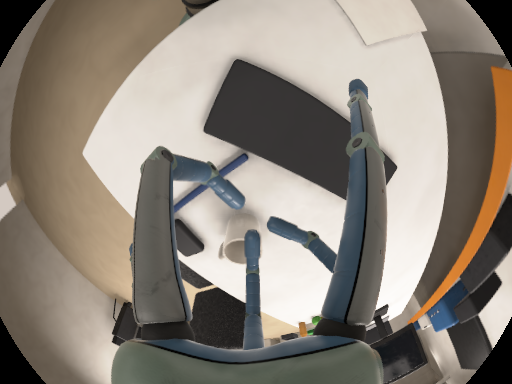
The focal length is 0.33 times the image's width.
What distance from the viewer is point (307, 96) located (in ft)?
0.85

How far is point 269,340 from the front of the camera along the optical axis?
331.5cm

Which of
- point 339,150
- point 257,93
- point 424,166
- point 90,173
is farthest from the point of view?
point 90,173

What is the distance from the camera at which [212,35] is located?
8.42 inches

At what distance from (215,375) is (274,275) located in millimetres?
572

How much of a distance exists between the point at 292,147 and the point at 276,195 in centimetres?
11.8

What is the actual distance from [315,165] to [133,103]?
1.328 feet

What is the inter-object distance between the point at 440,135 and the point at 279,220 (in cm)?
61.2

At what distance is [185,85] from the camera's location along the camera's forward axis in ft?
0.85

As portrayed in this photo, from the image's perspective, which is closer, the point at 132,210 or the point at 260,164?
the point at 260,164

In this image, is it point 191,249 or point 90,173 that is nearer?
point 191,249

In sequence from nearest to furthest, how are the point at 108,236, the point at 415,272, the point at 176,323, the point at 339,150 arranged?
the point at 176,323 < the point at 339,150 < the point at 415,272 < the point at 108,236

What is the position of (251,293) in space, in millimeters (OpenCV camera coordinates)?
(-4, 93, 138)

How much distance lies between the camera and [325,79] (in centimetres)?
25.9

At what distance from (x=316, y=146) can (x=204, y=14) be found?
34.6 cm

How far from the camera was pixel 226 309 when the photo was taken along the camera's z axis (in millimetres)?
717

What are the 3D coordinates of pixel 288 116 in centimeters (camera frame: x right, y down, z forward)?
(5.7, -13.2, 27.7)

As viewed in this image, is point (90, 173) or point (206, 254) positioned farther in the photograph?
point (90, 173)

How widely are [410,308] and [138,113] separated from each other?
234.62 inches

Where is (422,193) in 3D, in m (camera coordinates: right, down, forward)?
(0.570, 0.005, 0.390)

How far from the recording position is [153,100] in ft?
0.88

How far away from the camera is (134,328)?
214.3cm

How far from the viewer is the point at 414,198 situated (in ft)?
1.30
